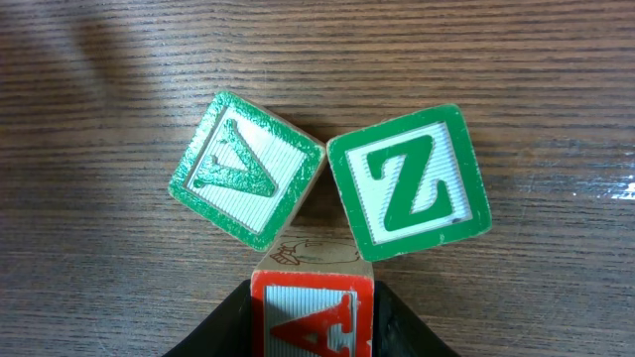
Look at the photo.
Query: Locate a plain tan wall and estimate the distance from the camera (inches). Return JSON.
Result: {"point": null, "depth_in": null}
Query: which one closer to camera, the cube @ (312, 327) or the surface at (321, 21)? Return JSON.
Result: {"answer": "cube @ (312, 327)"}
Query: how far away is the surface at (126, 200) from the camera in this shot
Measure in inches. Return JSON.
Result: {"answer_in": 4.5}
